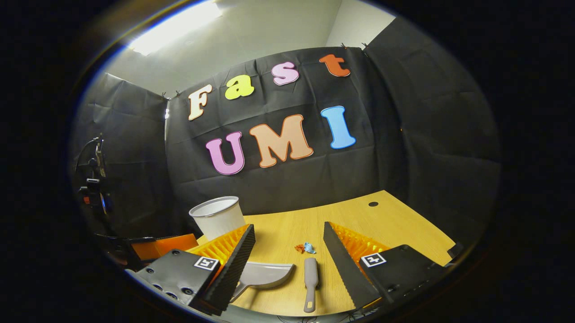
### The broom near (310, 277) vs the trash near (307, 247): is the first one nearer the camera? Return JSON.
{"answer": true}

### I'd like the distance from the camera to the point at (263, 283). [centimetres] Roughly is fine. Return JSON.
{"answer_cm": 29}

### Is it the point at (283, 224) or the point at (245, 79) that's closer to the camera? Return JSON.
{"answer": "point at (283, 224)"}

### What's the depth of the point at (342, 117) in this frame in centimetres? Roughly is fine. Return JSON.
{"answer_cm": 76}

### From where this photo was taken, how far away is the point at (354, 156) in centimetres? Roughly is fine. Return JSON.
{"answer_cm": 77}

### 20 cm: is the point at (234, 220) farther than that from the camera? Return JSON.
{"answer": true}

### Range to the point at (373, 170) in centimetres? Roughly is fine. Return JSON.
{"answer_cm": 76}

